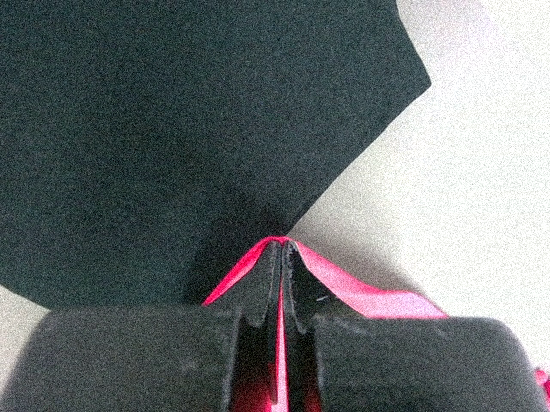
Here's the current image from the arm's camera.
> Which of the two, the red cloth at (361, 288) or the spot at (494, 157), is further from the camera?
spot at (494, 157)
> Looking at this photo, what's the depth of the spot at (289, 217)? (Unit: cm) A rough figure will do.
20
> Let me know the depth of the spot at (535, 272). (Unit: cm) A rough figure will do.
36
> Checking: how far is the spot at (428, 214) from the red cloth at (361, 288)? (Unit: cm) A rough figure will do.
9
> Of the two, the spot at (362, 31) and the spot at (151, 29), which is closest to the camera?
spot at (151, 29)
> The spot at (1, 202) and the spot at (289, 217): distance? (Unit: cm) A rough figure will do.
13
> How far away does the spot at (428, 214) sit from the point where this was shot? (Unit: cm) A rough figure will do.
28
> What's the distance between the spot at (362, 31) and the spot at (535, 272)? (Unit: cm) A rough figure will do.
34
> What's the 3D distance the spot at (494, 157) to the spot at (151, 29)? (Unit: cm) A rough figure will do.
30
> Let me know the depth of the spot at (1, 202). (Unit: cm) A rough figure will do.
12
